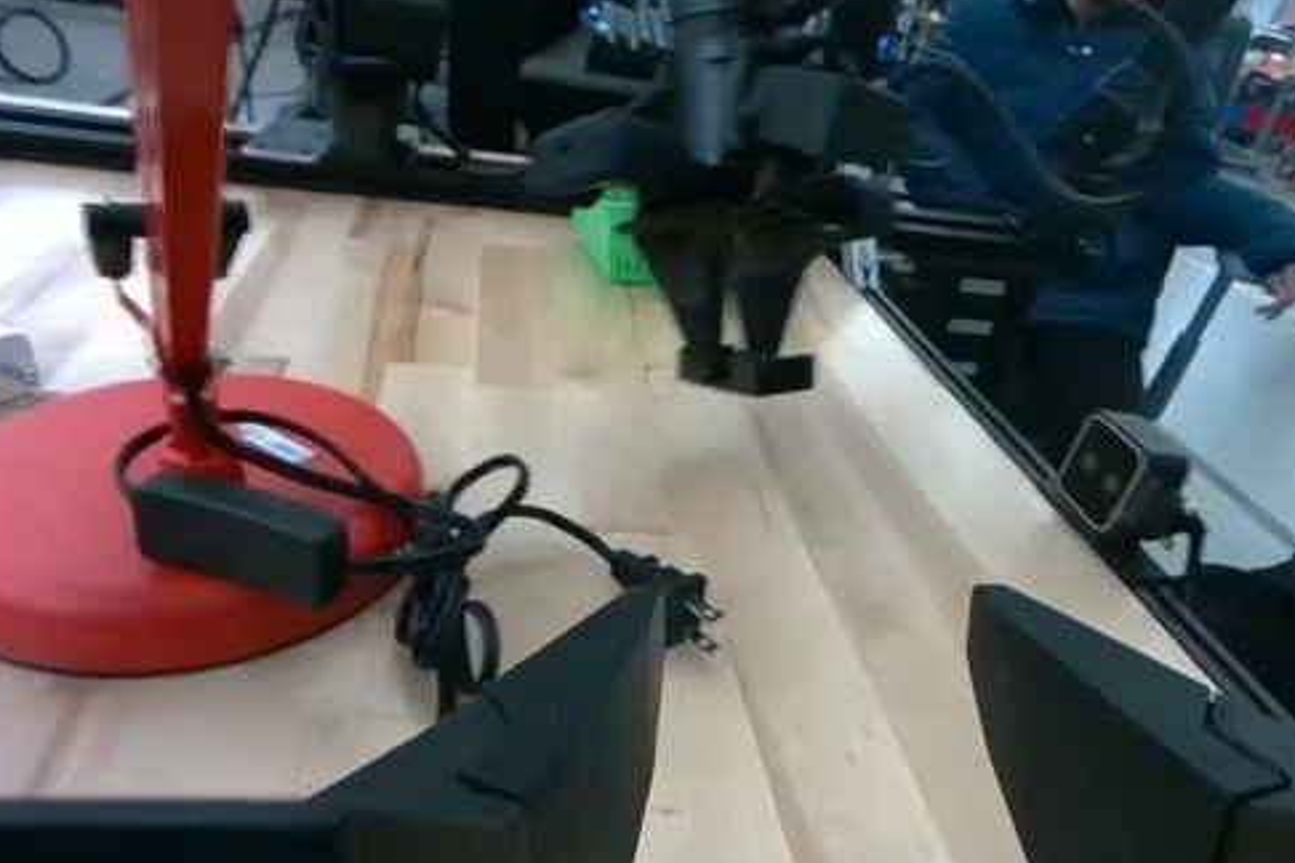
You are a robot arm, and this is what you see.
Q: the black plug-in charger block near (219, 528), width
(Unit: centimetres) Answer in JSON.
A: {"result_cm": 3}
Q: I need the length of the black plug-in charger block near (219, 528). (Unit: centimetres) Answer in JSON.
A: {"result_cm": 6}
